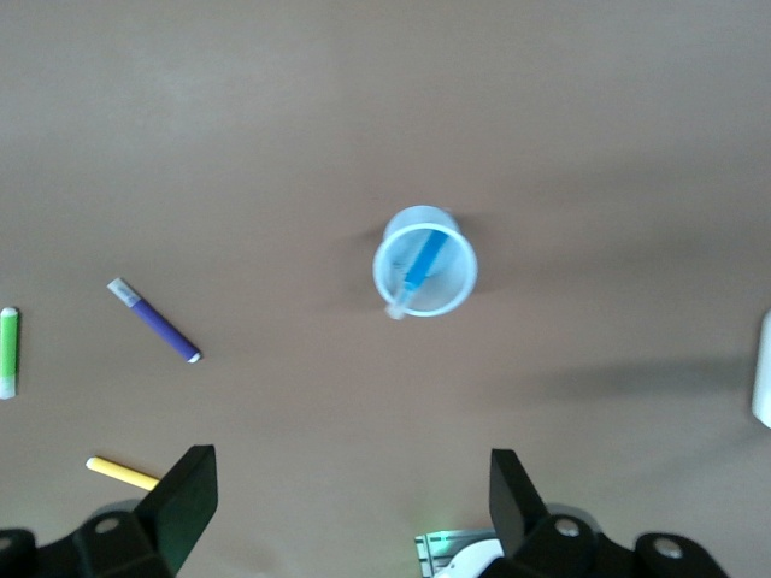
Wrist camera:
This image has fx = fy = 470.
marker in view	true
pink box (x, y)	no pink box in this image
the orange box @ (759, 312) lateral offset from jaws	orange box not found
